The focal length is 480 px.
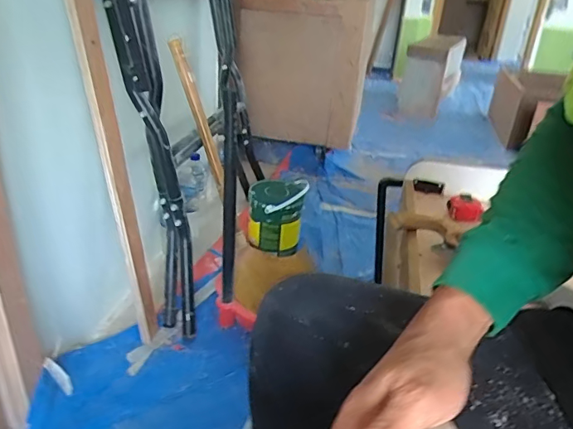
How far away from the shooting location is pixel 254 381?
0.572 metres

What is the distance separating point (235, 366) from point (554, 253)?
842 mm

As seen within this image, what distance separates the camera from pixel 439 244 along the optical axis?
822 millimetres

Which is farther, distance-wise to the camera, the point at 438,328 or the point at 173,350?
the point at 173,350

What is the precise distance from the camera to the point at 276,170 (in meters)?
2.121

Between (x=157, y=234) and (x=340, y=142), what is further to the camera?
(x=340, y=142)

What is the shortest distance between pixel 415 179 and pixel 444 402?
838mm

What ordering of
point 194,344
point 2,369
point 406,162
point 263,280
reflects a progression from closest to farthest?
point 2,369
point 194,344
point 263,280
point 406,162

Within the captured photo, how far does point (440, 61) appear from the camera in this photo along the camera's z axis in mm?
2712

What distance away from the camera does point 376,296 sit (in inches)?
19.35

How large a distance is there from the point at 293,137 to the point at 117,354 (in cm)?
135.3

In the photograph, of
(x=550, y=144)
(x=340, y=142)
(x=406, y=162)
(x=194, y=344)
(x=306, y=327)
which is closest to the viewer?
(x=550, y=144)

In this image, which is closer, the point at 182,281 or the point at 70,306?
the point at 182,281

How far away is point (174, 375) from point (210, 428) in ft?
0.531

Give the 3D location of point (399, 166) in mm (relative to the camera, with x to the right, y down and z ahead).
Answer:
(558, -237, 2372)

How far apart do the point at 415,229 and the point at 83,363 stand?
733 mm

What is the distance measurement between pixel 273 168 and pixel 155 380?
128.7 cm

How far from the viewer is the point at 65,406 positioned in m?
0.896

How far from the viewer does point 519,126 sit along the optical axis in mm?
2231

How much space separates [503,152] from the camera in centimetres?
252.5

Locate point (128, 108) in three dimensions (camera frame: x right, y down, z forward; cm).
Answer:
(-35.0, -23.5, 105.1)

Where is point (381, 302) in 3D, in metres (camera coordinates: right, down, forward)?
(0.095, 0.088, 0.478)

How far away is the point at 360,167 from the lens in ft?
7.111
